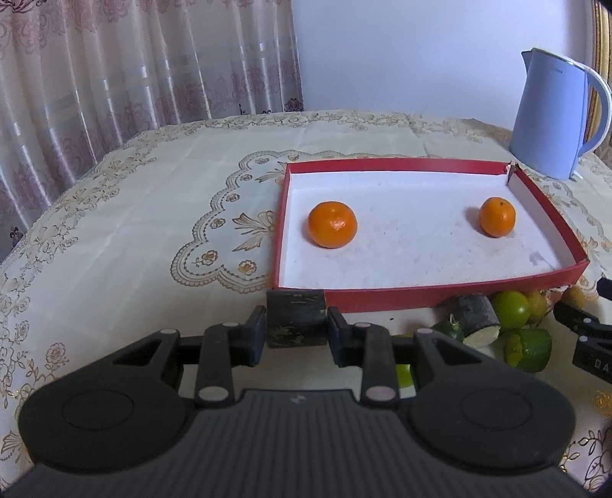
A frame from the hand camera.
In this picture, how far from the camera is the surface at [300, 124], in cm? Roughly is fine.
=> 52cm
Identify the one closer to the camera: the surface at [497, 306] or the surface at [376, 338].
=> the surface at [376, 338]
How far is the surface at [379, 266] to the surface at [300, 124], in cm? Roughly is fine.
=> 38cm
Which one is more in the foreground, the surface at [507, 238] or the surface at [121, 368]?
=> the surface at [121, 368]
For this image, determine the depth of the surface at [531, 337]. In cm, please. Roughly is fine.
=> 14cm
